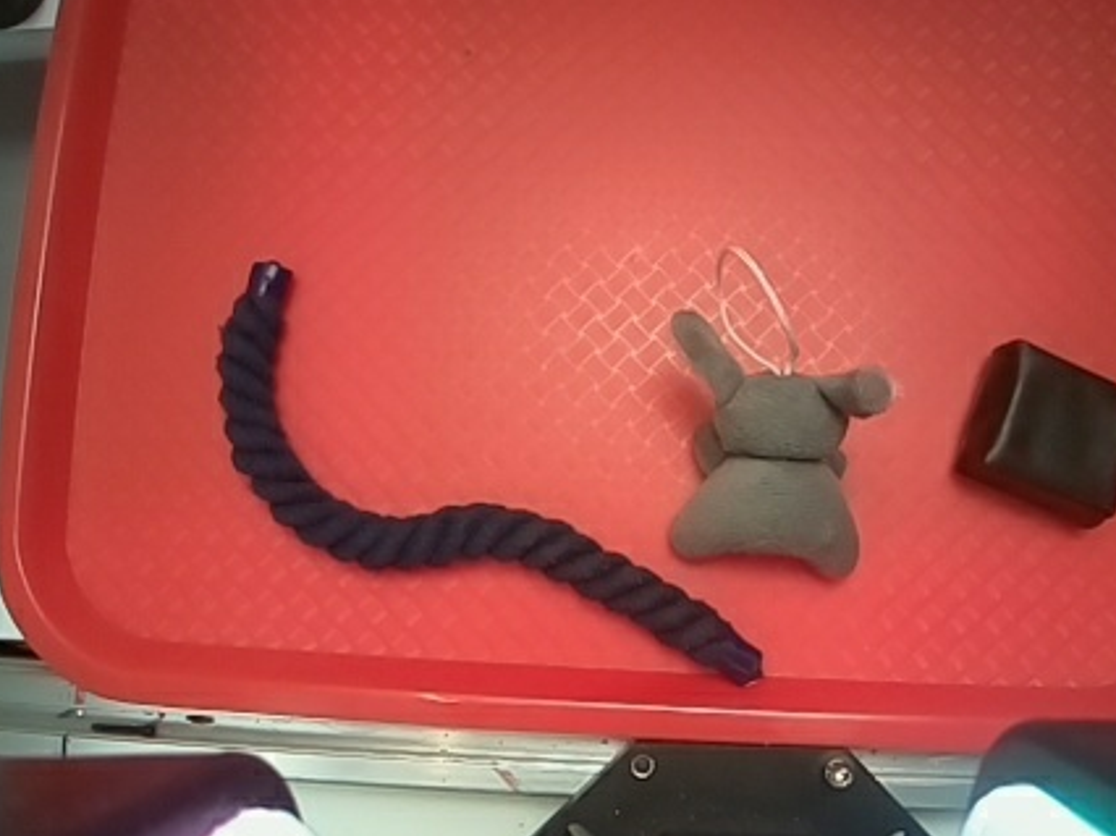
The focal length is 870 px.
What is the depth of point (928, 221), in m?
0.289
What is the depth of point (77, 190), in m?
0.293
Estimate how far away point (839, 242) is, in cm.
29.0
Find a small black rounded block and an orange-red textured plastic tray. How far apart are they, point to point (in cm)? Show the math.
Small black rounded block: at (1051, 431), depth ≈ 26.5 cm
Orange-red textured plastic tray: at (467, 87), depth ≈ 29.7 cm
Offset in the image plane ≈ 22.3 cm
Depth offset = 29.7 - 26.5 = 3.2 cm
Straight-line distance = √(offset in the image plane² + depth offset²) = √(22.3² + 3.2²) = 22.5 cm
